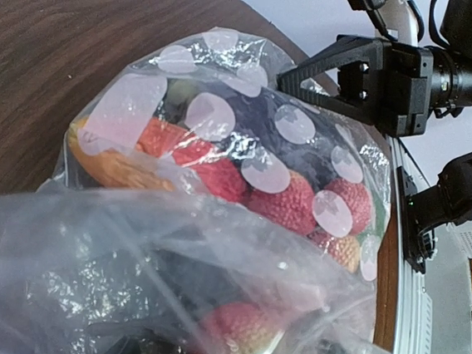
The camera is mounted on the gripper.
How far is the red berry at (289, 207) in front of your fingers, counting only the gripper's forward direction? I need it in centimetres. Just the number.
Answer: 4.8
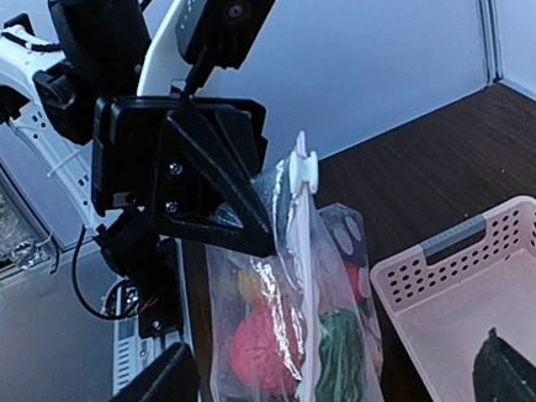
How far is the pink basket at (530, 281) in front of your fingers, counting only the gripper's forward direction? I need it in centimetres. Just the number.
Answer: 27.3
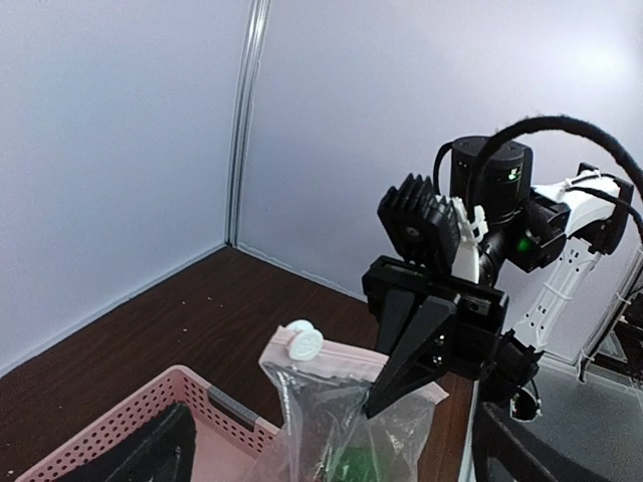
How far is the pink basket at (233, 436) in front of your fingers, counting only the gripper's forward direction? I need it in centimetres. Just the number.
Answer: 20.1
